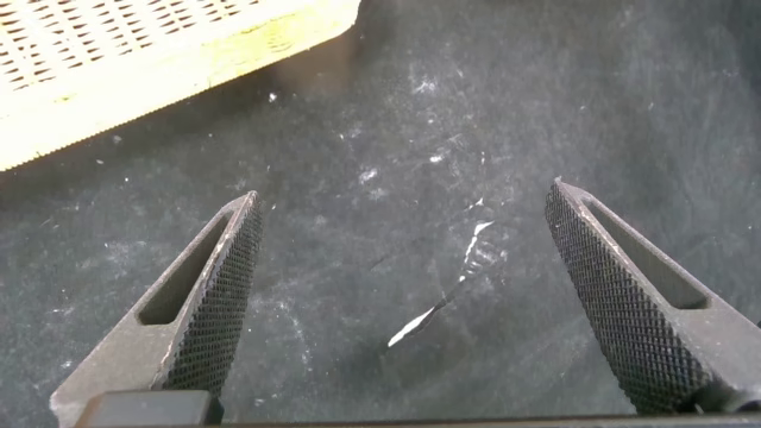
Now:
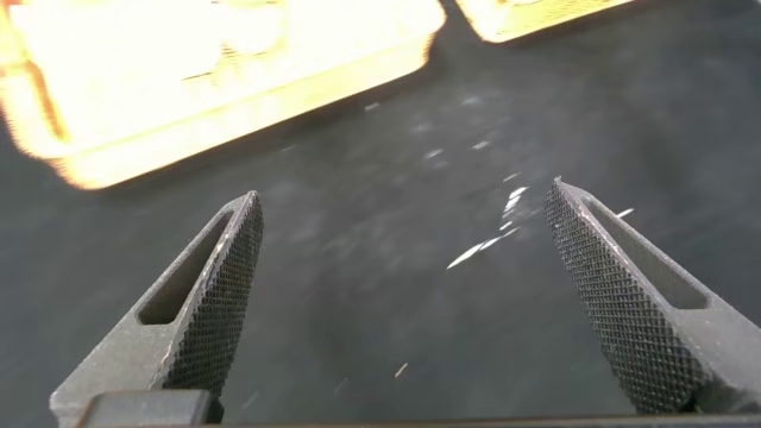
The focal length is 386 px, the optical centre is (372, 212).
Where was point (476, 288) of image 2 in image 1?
[420, 377]
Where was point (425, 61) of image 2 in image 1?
[360, 16]
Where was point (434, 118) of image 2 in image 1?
[370, 119]
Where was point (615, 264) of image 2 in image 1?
on the gripper
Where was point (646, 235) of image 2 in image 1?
hidden
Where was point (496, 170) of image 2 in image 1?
[454, 199]
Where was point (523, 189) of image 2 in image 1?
[488, 224]
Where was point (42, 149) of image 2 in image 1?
out of view
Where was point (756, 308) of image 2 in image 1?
hidden
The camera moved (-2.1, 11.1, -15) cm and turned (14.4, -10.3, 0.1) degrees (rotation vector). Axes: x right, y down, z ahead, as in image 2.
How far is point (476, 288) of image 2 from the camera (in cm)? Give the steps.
Match in image 1: (420, 377)
Lens distortion: small
Corrected for the turn = (420, 377) rotated by (-14.4, 10.3, -0.1) degrees = (508, 520)
Disparity in y = 520 − 288 = 232 px
Pixels from centre = 520 − 212 = 308 px
Depth = (focal length × move down − pixels from centre × move ahead) / disparity = (386 × 11.1 − 308 × (-15)) / 232 = (4284.6 − (-4620)) / 232 = 8904.6 / 232 = 38.4 cm
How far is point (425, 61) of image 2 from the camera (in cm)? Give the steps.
Match in image 1: (360, 16)
Lens distortion: small
Corrected for the turn = (360, 16) rotated by (-14.4, 10.3, -0.1) degrees = (428, 125)
Disparity in y = 125 − 61 = 64 px
Pixels from centre = 125 − 212 = -87 px
Depth = (focal length × move down − pixels from centre × move ahead) / disparity = (386 × 11.1 − (-87) × (-15)) / 64 = (4284.6 − 1305) / 64 = 2979.6 / 64 = 46.6 cm
